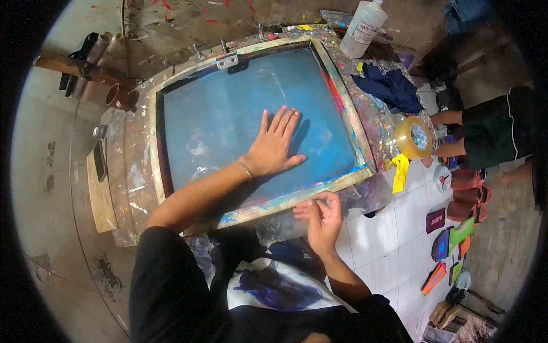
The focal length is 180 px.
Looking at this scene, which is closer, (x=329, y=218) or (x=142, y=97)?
(x=329, y=218)

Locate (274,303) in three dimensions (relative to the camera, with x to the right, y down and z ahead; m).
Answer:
(-0.008, 0.201, 0.211)

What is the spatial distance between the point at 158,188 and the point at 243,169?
0.799 ft

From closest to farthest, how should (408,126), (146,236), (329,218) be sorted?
(146,236), (329,218), (408,126)

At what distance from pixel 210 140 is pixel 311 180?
0.273m

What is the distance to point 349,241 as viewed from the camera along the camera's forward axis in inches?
41.98

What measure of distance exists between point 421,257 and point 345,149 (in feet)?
5.091

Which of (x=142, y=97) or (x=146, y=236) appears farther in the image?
(x=142, y=97)

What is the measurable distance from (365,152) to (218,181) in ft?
1.110

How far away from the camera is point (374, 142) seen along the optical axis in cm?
42.7

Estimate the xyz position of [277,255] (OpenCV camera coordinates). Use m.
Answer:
(-0.006, 0.221, 0.419)

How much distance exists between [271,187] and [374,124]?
1.097ft

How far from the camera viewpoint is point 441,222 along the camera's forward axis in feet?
3.582

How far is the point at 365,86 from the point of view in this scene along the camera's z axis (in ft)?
1.443

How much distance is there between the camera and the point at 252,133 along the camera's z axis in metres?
0.424

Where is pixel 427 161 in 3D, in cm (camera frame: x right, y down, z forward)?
(125.0, -7.8, 109.7)

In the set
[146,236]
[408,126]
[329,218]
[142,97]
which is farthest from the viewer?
[142,97]

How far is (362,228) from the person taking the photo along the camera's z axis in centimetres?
107.8

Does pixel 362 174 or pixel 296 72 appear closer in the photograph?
pixel 362 174

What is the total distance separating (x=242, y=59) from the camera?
0.423 metres

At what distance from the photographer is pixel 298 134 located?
42.6cm

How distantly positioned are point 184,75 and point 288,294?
59.5 cm

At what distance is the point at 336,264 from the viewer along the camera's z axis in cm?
31.0
